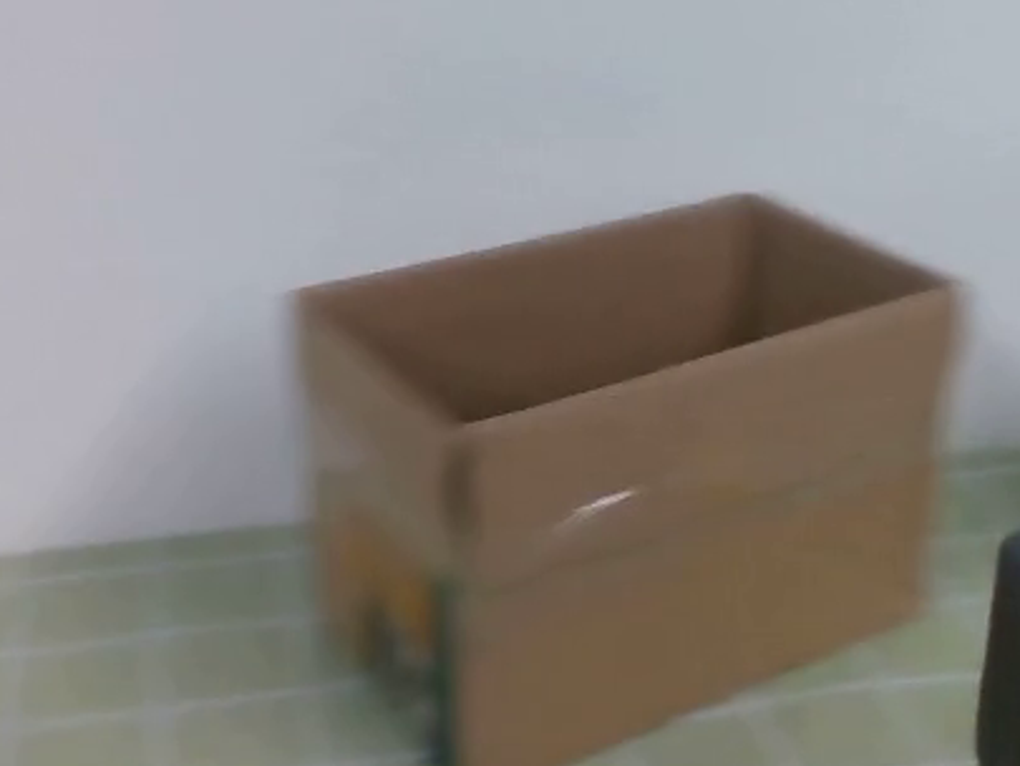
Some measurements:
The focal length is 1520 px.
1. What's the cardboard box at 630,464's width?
About 220 millimeters
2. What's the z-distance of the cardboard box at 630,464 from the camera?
About 438 millimeters
